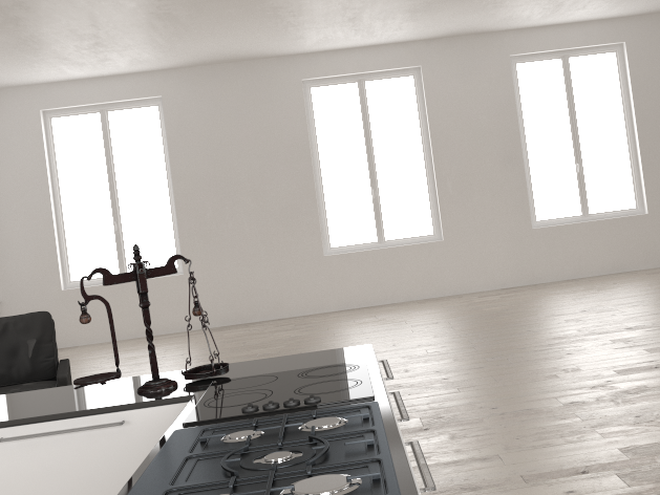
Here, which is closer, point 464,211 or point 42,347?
point 42,347

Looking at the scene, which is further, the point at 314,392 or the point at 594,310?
the point at 594,310

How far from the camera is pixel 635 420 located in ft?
17.3

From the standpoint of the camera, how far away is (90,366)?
1118 centimetres

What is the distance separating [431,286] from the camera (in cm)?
1372

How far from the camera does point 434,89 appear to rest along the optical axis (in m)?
13.6

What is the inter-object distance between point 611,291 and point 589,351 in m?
4.21

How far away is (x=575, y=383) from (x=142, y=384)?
400 cm

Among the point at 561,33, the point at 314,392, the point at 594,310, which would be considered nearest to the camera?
the point at 314,392

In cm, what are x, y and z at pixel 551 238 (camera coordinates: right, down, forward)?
(331, -13, 1369)

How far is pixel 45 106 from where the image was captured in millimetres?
13648

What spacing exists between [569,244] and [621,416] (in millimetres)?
8575

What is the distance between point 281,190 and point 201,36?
291 cm

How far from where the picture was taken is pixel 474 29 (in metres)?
13.2

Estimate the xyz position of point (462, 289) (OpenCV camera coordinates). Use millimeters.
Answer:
(1964, 628, 13721)

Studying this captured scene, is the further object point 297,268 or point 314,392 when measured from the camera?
point 297,268

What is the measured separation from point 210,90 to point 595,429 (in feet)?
31.6

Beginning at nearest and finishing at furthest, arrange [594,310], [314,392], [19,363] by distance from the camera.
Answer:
[314,392] → [19,363] → [594,310]

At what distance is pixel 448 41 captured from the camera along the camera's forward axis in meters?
13.6

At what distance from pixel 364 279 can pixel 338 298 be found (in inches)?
18.6

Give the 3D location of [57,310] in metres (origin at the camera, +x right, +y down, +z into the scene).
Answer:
(-3.91, 0.90, 13.74)

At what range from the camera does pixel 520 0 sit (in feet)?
37.9

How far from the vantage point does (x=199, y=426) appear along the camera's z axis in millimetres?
2415
